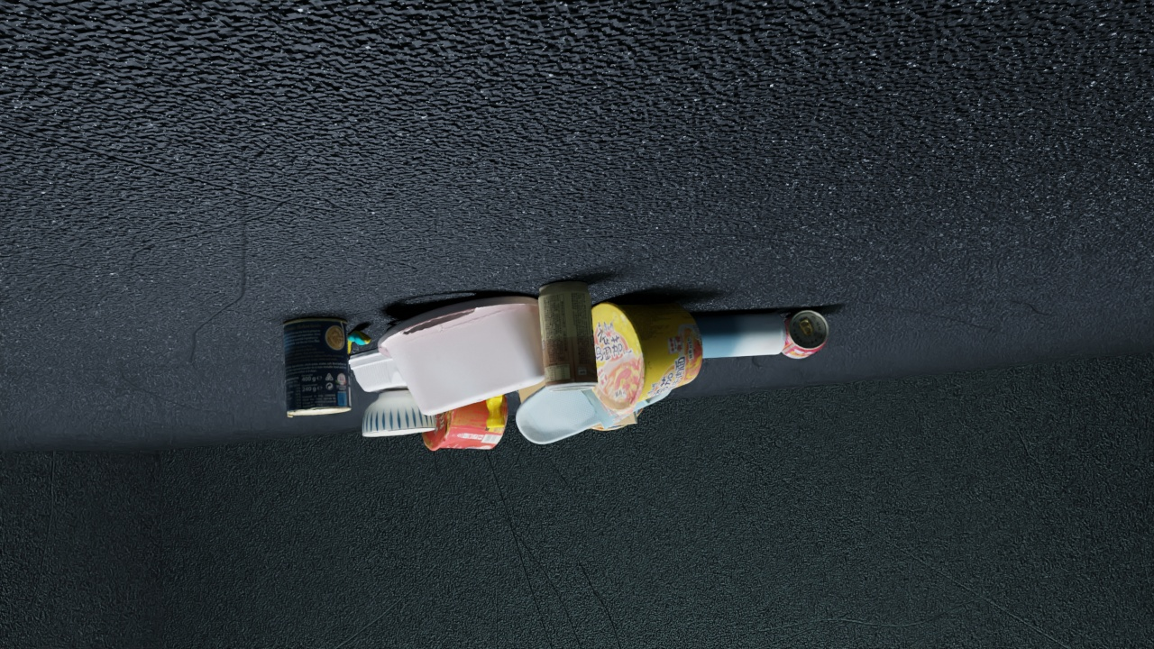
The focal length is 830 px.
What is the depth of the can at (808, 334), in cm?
126.5
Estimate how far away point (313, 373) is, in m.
0.960
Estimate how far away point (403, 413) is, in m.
1.298
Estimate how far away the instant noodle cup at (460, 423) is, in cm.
142.7
